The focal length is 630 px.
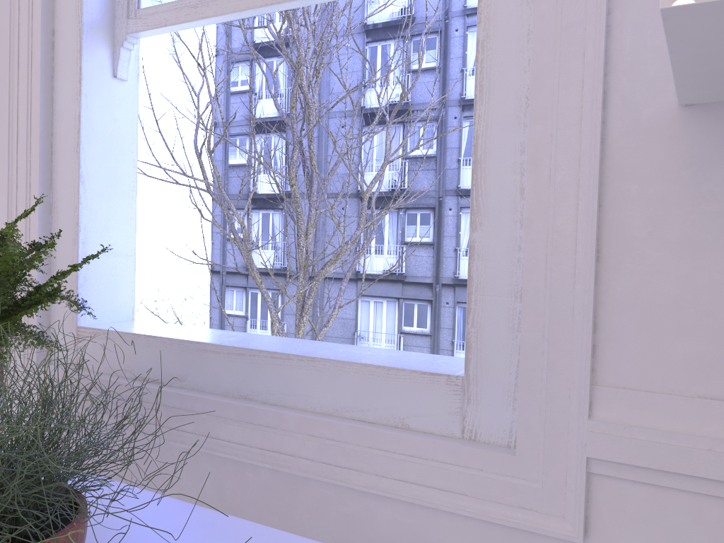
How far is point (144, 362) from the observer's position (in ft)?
4.79

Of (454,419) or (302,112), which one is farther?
(302,112)

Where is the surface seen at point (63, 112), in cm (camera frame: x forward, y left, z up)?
(159, 76, 40)

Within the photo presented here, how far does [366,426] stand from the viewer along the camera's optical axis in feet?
3.76

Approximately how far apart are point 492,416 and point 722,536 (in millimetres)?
359

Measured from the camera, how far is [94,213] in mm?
1606

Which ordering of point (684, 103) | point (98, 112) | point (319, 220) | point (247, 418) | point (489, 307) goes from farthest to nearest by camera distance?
point (319, 220), point (98, 112), point (247, 418), point (489, 307), point (684, 103)

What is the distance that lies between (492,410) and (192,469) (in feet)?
2.22

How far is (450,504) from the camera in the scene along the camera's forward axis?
1.04 m

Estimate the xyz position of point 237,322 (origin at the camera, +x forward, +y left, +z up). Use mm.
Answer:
(5577, 1104, -450)

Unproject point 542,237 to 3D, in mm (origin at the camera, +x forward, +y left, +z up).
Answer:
(979, -282, 54)

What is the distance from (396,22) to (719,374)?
14.5 ft

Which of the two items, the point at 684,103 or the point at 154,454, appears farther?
the point at 154,454

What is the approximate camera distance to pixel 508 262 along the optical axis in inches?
41.0

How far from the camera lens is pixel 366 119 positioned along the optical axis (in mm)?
4920

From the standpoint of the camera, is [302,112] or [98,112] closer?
[98,112]

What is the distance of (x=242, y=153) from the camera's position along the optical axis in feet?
18.1

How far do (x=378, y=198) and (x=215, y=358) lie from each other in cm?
363

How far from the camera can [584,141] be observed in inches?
36.9

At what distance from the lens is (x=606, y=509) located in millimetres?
938

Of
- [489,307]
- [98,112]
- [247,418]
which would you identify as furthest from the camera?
[98,112]

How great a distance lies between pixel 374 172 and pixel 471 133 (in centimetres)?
82

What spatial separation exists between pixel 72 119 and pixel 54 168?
0.45 feet
